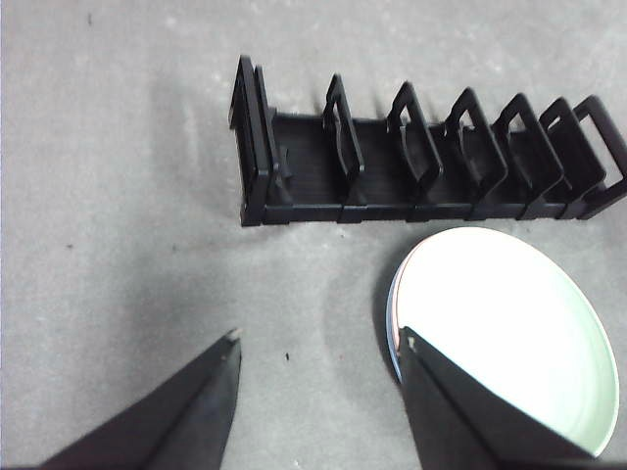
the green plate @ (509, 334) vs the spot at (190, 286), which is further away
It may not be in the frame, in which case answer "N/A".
The green plate @ (509, 334) is the farther one.

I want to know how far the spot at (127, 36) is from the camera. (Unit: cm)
Its depth is about 44.0 centimeters.

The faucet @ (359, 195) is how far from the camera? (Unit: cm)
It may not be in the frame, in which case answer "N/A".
N/A

